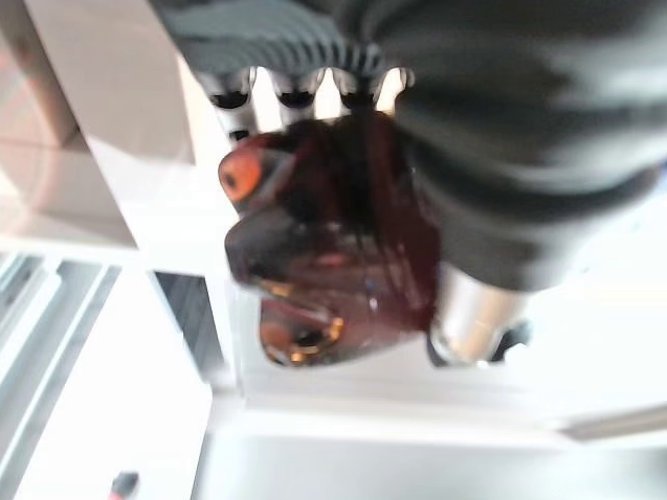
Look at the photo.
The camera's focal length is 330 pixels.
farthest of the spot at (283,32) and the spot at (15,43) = spot at (15,43)
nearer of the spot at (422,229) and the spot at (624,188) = spot at (624,188)
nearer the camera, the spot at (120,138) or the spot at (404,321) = spot at (404,321)
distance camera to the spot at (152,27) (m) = 0.114
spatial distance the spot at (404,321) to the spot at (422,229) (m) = 0.026
